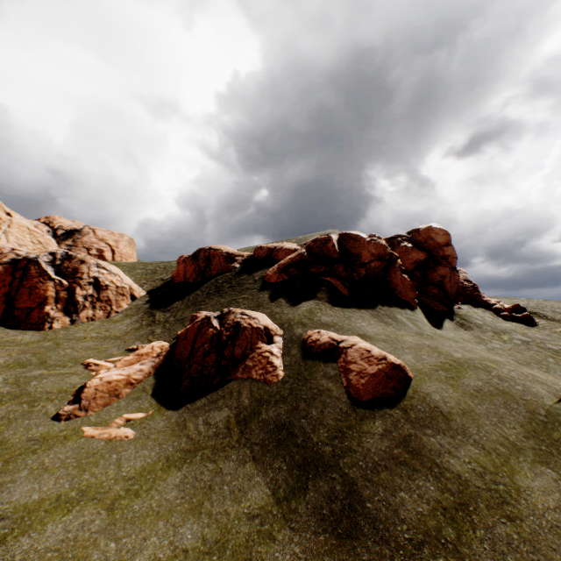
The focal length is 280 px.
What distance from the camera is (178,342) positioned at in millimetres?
15922

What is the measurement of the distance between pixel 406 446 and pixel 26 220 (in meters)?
62.4

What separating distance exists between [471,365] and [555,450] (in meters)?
4.28

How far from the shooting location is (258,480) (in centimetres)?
881

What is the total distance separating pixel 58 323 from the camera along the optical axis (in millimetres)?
19594

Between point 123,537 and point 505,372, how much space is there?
1609cm

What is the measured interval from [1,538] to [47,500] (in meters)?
1.10

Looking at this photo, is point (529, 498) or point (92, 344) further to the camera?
point (92, 344)

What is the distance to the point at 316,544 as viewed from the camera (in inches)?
280

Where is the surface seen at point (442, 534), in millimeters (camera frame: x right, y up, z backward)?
(3986, -6255, -6914)

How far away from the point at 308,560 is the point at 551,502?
6.93 m

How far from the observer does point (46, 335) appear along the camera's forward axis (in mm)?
18203

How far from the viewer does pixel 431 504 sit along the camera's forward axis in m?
7.49

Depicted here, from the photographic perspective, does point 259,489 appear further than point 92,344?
No

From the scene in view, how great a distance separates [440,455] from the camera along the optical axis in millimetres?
8633

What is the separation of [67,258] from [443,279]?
109 ft

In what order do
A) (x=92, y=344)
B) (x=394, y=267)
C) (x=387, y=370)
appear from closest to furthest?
(x=387, y=370) < (x=92, y=344) < (x=394, y=267)

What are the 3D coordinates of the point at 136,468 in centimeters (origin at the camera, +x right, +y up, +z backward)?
(-482, -628, -938)

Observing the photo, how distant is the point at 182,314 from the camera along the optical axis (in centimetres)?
2112

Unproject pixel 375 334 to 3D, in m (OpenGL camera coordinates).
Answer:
(5.14, -2.91, -15.16)

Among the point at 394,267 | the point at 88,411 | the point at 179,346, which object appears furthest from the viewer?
the point at 394,267

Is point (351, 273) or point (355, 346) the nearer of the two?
point (355, 346)

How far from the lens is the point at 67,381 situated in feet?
45.3
